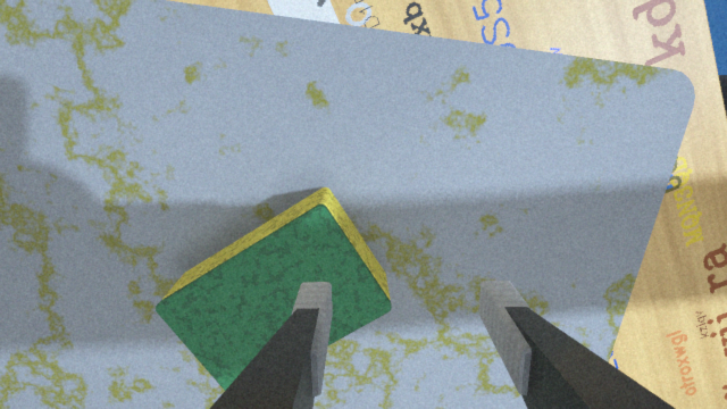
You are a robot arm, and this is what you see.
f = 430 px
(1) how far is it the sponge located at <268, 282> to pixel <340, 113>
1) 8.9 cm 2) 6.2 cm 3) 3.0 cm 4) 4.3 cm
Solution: 1
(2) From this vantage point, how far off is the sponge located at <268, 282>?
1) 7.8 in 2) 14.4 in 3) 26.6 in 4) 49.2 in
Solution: 1
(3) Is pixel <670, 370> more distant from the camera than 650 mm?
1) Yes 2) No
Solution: 2
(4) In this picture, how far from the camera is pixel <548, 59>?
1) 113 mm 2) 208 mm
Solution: 2
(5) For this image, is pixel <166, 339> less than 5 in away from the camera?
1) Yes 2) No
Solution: 2
